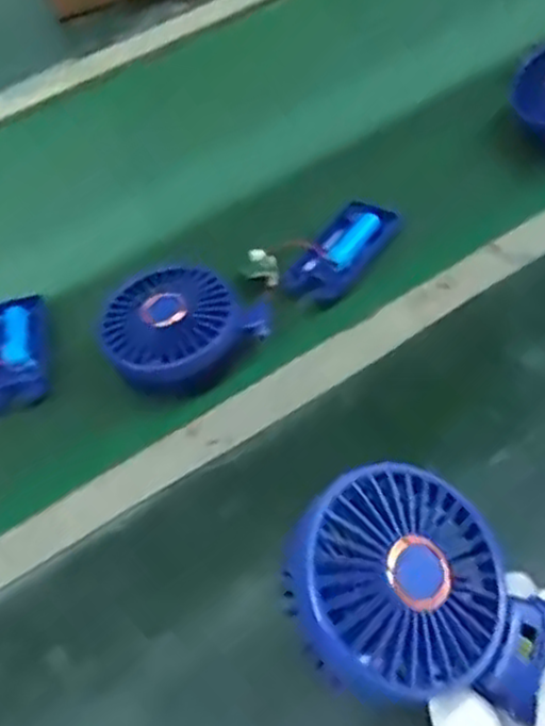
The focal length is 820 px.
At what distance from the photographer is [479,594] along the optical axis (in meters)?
0.311

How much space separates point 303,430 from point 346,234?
17.4cm

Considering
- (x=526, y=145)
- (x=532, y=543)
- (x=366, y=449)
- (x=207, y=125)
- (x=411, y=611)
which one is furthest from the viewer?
(x=207, y=125)

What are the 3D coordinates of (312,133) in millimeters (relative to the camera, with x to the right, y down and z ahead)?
(41, -230, 839)

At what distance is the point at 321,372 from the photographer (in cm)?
52.4

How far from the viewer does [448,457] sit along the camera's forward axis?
461 millimetres

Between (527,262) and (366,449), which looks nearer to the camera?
(366,449)

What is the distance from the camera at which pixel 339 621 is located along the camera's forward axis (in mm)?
283

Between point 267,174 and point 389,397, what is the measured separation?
1.473 ft

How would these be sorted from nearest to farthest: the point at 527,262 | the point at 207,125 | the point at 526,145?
the point at 527,262 → the point at 526,145 → the point at 207,125

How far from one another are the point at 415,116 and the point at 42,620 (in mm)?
503

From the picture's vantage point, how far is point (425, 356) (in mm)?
488

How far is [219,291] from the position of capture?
1.729ft

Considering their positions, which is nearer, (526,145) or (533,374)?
(533,374)

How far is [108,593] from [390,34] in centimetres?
64.9

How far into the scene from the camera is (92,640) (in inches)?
16.78

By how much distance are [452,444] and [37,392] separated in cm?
26.8

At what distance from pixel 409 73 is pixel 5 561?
63.4 centimetres

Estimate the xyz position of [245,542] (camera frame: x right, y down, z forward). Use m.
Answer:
(-0.014, 0.097, 0.440)

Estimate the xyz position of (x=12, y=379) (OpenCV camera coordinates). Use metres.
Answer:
(-0.171, 0.012, 0.557)

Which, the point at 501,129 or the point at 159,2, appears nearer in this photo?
the point at 501,129

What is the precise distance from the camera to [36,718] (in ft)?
1.345

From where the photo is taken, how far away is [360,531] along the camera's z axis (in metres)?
0.301
